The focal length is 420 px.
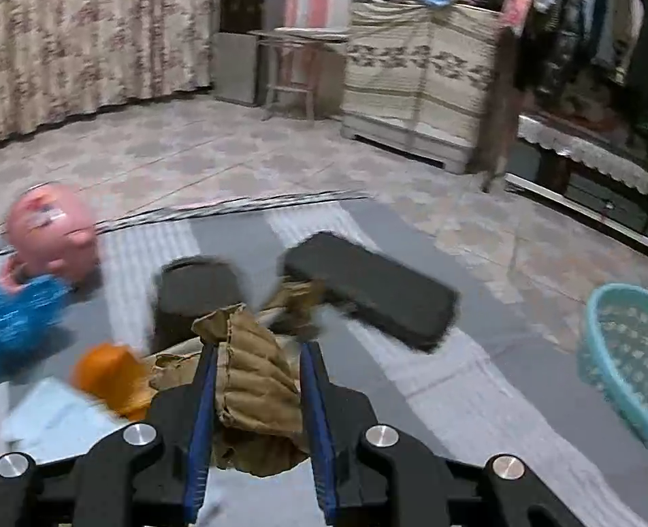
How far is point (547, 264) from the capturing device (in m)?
1.476

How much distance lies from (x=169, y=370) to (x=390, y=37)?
217.1 cm

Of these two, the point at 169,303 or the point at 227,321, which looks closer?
the point at 227,321

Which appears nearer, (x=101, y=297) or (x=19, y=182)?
(x=101, y=297)

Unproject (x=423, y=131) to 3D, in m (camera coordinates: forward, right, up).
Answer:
(2.061, 0.529, 0.669)

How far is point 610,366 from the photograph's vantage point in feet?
0.973

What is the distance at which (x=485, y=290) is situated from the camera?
40.5 centimetres

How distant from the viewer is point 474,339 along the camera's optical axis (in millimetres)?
341

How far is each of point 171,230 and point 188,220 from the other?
2.4 cm

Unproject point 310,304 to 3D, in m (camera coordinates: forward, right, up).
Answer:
(0.300, -0.010, -0.029)

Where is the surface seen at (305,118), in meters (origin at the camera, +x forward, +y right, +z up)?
(2.561, -0.098, 0.919)

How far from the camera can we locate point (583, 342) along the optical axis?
35.2 cm

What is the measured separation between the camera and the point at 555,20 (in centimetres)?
145.9

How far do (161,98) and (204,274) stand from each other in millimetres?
2890

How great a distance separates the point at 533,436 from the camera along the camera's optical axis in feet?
0.850

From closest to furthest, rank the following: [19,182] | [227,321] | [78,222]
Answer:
1. [227,321]
2. [78,222]
3. [19,182]

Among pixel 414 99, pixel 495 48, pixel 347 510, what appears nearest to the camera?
pixel 347 510

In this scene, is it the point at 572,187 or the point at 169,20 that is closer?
the point at 572,187

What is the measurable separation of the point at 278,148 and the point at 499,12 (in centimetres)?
132.3

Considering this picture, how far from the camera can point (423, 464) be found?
68 millimetres

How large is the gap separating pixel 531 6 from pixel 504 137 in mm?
764

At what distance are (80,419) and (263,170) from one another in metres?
1.668

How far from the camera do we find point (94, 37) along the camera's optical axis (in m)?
1.938
